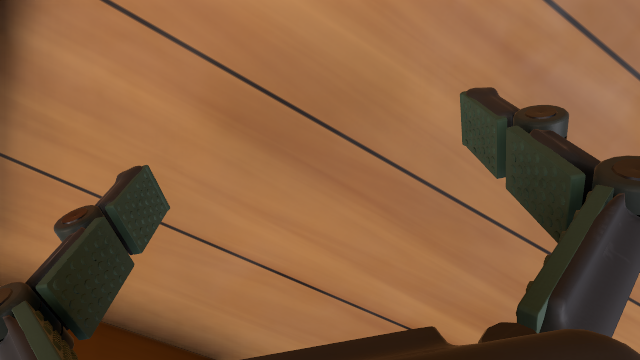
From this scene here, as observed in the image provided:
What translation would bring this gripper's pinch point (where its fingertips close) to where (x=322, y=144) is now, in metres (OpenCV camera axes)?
(0.008, -0.009, 0.048)

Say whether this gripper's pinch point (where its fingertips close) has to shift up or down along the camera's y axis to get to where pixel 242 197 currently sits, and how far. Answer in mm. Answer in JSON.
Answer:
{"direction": "down", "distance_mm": 23}

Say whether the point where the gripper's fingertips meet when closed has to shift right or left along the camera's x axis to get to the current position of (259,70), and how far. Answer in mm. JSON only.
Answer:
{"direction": "left", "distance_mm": 25}

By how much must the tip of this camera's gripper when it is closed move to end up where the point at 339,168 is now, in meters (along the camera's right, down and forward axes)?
(0.018, 0.005, 0.056)

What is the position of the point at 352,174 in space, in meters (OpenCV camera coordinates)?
(0.020, -0.003, 0.228)

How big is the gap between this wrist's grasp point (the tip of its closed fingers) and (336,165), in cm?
5.7

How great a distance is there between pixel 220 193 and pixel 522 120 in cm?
17.0

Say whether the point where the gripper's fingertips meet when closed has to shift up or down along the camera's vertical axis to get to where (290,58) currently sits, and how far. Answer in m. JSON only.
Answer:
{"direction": "up", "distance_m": 0.050}

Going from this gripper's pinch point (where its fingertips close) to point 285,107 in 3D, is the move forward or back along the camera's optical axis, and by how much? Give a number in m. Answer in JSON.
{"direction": "forward", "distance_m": 0.036}

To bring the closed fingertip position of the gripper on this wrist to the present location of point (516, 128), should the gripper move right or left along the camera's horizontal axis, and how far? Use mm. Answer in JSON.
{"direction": "right", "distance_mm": 69}

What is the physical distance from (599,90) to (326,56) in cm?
15.0

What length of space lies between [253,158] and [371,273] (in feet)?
0.388

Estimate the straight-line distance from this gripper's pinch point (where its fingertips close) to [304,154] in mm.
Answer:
51

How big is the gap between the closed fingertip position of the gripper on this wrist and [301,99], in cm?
4.7

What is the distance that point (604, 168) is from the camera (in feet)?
0.301

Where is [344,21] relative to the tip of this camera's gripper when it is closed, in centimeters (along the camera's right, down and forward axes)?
(1.9, -6.6, 1.6)

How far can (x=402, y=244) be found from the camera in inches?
10.04

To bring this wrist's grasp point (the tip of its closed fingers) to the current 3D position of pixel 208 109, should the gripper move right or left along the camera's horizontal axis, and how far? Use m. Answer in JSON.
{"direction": "left", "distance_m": 0.054}

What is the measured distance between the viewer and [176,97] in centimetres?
20.2

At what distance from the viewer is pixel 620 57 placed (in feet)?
0.647
